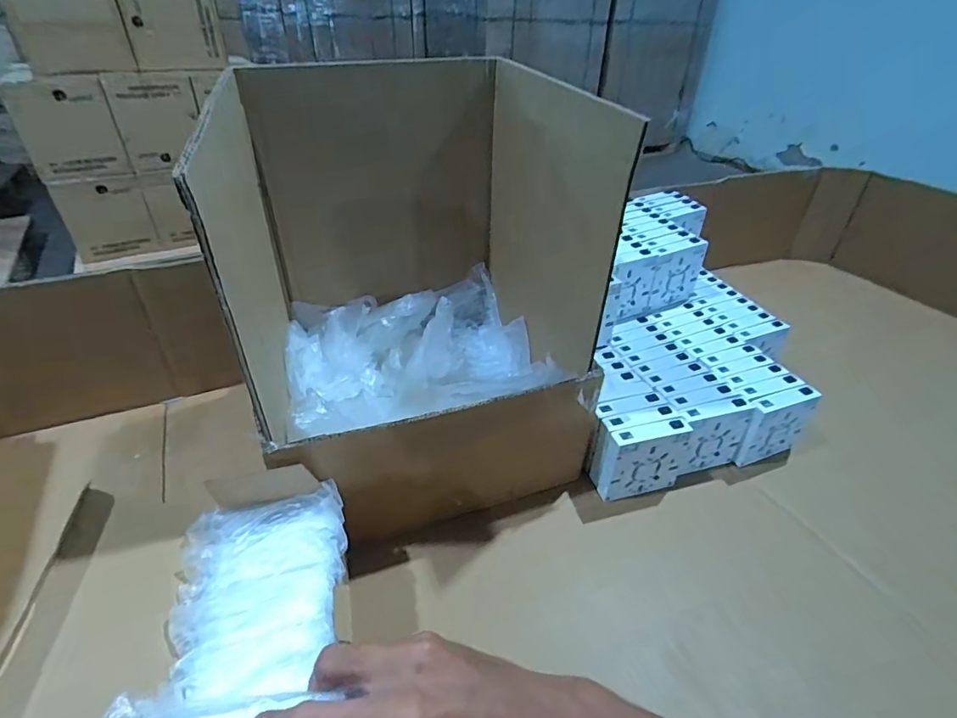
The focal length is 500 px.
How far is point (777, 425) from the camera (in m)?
0.55
